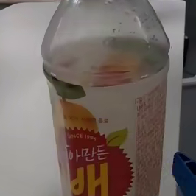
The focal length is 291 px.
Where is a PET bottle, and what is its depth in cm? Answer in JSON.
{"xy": [107, 95], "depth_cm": 13.7}
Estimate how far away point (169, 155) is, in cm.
28.6
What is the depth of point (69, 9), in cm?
14.0
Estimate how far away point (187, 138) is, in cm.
164.1
